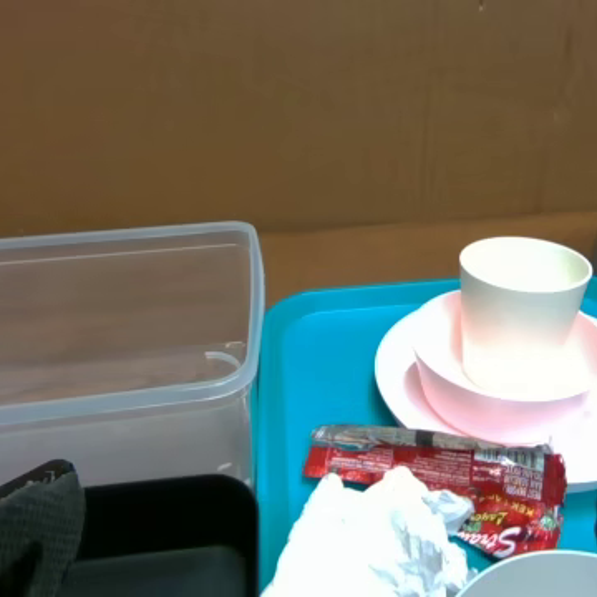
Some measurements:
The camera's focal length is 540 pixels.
Prompt: If this photo were printed on thin paper and viewed from the printed side, on which side would the wrapper at (440, 461) be: left or right?
Response: right

Prompt: Which is nearer the left edge of the frame, the tissue at (373, 531) or the cup at (523, 310)?
Response: the tissue

Prompt: Sweeping left in the camera image, does the gripper travel away from or toward the wrapper at (440, 461)?
Response: away from

Prompt: If the robot was trying to centre the cup at (523, 310), did its aim overshoot to the left?
Response: yes

